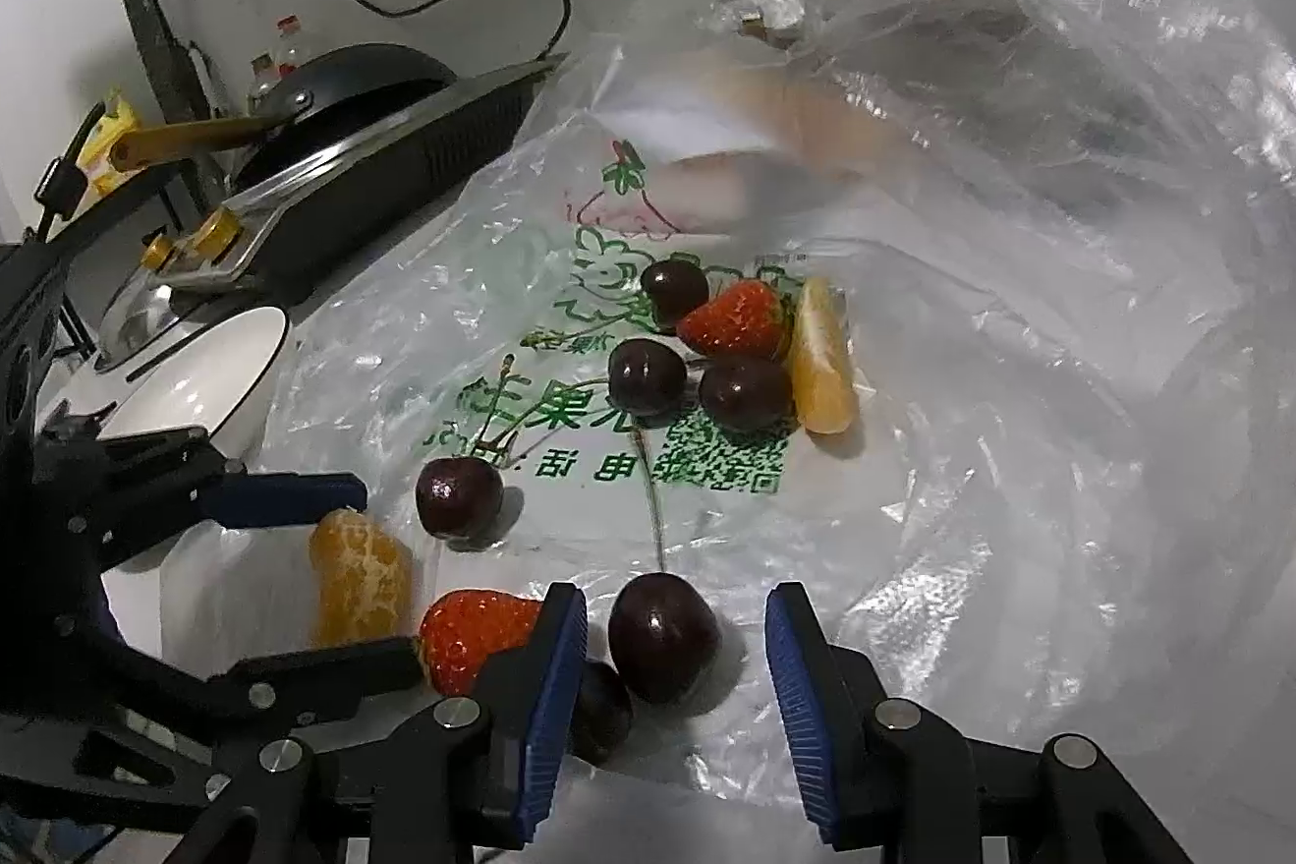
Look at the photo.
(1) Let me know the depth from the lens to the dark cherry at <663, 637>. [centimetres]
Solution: Roughly 12 cm.
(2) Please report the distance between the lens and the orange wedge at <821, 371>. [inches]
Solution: Roughly 7 in.
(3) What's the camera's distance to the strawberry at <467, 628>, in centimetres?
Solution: Roughly 13 cm.
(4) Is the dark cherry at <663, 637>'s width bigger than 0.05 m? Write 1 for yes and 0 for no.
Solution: 0
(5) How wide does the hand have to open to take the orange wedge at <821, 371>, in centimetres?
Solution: Roughly 2 cm.
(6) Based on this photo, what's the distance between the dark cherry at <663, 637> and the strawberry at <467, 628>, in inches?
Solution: Roughly 2 in.
